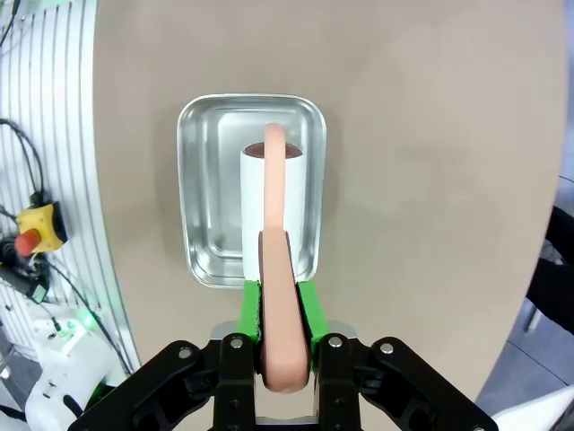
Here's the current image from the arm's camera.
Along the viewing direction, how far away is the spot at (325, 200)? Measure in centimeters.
35.0 centimeters
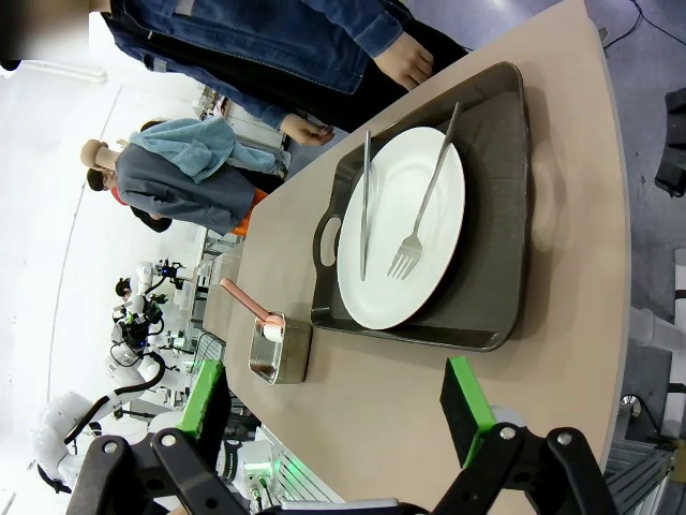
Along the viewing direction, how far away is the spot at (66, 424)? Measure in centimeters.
79.1 centimeters
